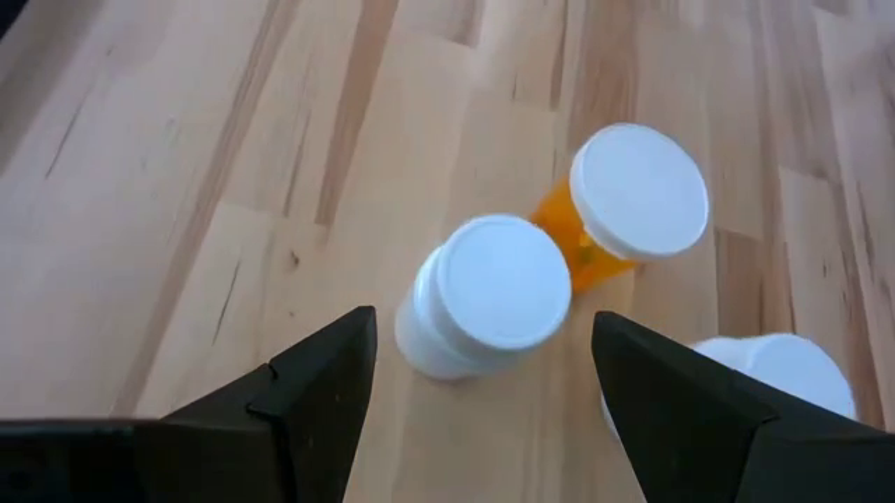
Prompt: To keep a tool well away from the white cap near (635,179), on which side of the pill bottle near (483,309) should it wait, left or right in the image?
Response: left

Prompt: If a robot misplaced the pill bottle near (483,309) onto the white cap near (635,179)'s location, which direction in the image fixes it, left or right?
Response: left

